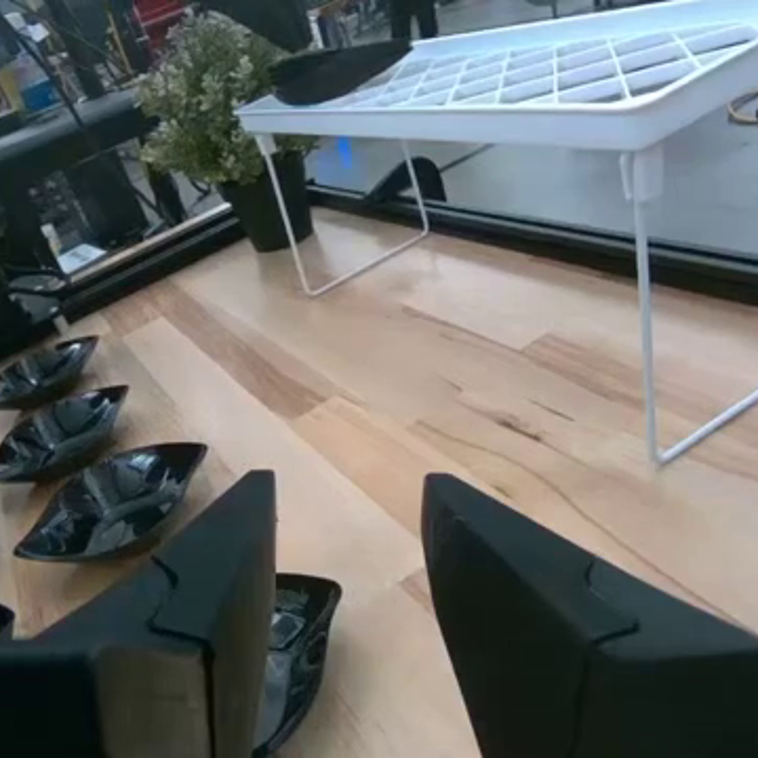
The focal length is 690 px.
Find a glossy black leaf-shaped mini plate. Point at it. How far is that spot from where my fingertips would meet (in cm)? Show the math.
Where the fingertips would meet: at (351, 497), depth ≈ 10.9 cm
Glossy black leaf-shaped mini plate: at (108, 512), depth ≈ 35.6 cm
Forward = object depth - fingertip depth = 35.6 - 10.9 = 24.7 cm
Right of the fingertips ≈ -10.3 cm
Down from the fingertips ≈ 5.0 cm
Straight-line distance = sqrt(forward^2 + right^2 + down^2) = sqrt(24.7^2 + (-10.3)^2 + 5.0^2) = 27.2 cm
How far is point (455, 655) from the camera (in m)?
0.091
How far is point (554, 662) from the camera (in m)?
0.065
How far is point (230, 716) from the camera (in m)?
0.070
